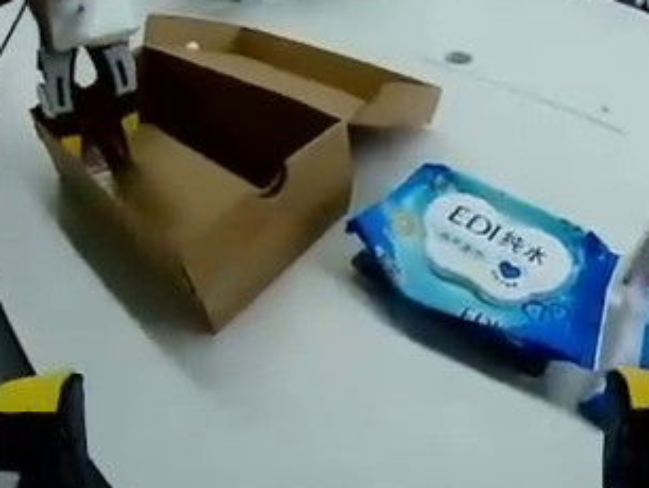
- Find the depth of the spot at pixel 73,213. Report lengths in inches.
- I'd estimate 15.5 inches.
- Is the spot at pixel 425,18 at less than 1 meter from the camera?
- yes
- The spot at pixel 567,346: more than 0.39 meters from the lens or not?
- no
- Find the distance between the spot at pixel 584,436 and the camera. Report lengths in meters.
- The spot at pixel 584,436 sits about 0.227 meters away.
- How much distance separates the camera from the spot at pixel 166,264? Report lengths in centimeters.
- Looks like 28.1 centimeters.
